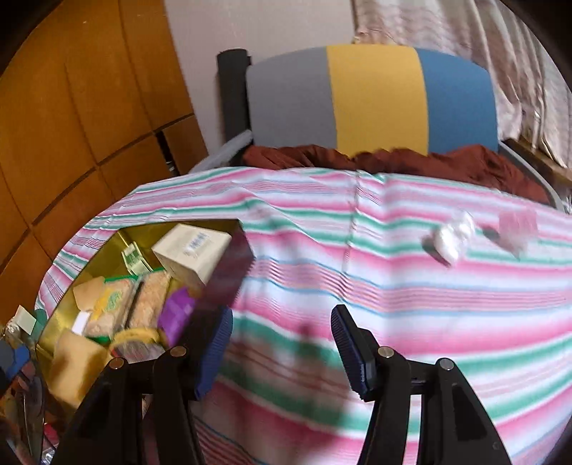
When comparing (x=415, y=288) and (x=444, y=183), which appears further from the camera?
(x=444, y=183)

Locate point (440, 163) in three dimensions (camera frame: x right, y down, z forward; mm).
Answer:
(315, -169, 322)

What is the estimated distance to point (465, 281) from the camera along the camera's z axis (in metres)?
0.162

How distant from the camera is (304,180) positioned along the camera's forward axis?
13.93 inches

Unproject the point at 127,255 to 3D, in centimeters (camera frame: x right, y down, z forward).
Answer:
(-23.2, 0.9, 27.3)

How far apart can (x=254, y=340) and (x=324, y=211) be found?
186mm

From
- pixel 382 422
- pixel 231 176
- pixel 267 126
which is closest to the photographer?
pixel 382 422

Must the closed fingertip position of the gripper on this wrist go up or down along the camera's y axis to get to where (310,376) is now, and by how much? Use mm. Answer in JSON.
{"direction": "down", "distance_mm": 56}

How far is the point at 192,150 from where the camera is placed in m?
1.161

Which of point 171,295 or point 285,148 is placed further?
point 285,148

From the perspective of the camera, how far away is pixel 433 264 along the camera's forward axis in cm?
18.7

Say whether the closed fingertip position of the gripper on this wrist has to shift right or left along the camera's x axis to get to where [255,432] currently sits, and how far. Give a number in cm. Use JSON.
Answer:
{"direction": "left", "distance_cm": 1.9}

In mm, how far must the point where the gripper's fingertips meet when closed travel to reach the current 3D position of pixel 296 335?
52

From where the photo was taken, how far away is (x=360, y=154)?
389 mm

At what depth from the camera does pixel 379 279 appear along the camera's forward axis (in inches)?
7.71

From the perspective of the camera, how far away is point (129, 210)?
1.652 ft

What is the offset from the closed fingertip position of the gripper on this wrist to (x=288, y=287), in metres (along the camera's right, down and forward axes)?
(0.006, -0.001, 0.077)

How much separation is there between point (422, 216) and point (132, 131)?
3.724 feet

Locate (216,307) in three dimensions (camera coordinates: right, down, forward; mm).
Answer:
(-54, 49, 176)

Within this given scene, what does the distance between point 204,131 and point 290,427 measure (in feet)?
4.948

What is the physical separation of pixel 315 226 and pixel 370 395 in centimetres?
21.6

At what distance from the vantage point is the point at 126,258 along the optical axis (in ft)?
0.890

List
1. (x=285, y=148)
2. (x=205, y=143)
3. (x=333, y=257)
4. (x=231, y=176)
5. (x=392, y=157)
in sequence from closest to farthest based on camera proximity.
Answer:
1. (x=333, y=257)
2. (x=392, y=157)
3. (x=231, y=176)
4. (x=285, y=148)
5. (x=205, y=143)

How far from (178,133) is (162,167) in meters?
0.240

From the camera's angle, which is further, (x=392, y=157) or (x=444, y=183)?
(x=392, y=157)

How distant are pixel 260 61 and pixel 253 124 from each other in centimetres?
32.6

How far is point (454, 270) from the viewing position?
17.4 cm
